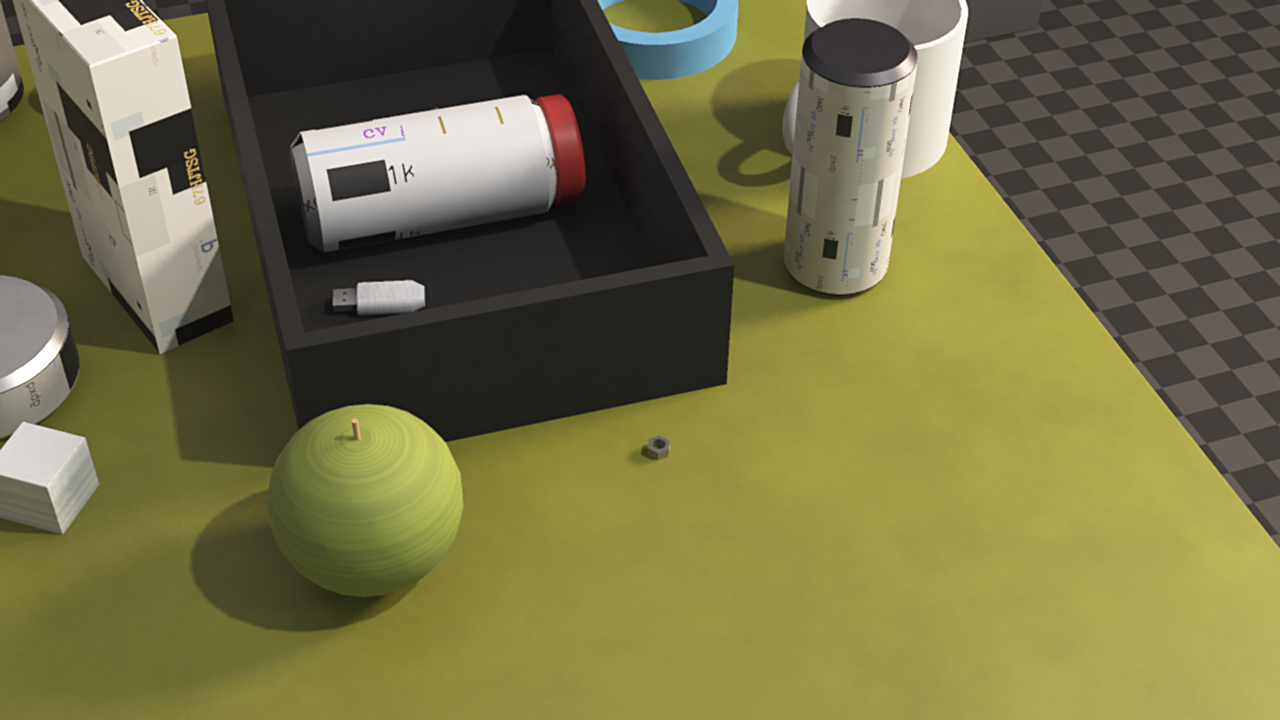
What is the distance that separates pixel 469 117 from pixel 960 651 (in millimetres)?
360

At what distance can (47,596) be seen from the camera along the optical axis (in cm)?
74.4

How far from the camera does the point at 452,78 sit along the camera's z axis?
39.91 inches

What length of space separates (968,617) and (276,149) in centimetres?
46.0

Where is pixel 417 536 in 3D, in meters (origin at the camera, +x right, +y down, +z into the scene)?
(-0.089, 0.071, 0.708)

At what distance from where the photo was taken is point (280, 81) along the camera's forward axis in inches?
39.28

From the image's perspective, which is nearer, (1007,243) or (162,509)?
(162,509)

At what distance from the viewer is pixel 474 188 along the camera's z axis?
2.885ft

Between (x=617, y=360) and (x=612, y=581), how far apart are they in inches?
4.28

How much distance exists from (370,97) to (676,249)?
0.25 metres

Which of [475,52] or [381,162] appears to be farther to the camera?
[475,52]

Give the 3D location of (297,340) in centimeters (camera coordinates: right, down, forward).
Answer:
(-14.5, -0.8, 75.0)

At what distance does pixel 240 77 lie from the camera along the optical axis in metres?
0.89

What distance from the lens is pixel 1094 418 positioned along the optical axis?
2.714 ft

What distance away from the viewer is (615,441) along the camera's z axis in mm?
813

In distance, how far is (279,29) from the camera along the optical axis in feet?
3.20

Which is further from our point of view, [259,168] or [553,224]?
[553,224]

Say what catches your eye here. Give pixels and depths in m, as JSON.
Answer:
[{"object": "box", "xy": [129, 160], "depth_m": 0.775}, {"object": "block", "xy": [45, 477], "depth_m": 0.751}]
